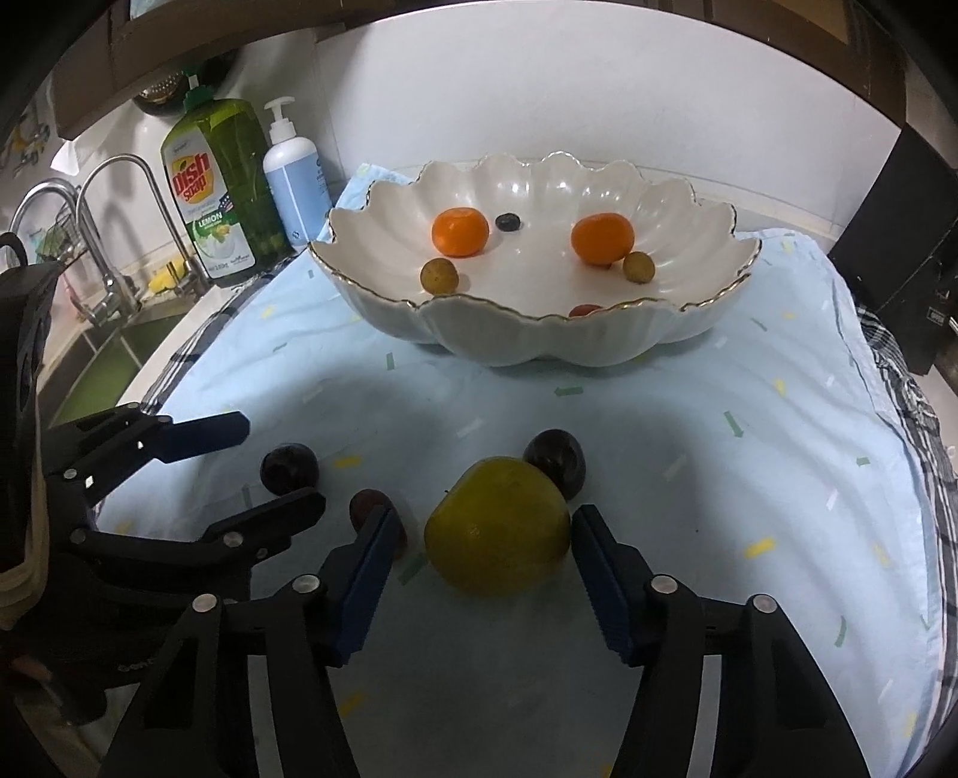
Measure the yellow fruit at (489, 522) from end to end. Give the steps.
True size ~ 4.0 cm
Opposite edges: (450, 490), (550, 572)
Size in the image = sqrt((550 - 450)**2 + (572 - 490)**2) = 129 px
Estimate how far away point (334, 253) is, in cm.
19.6
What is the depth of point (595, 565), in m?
0.090
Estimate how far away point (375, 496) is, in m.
0.143
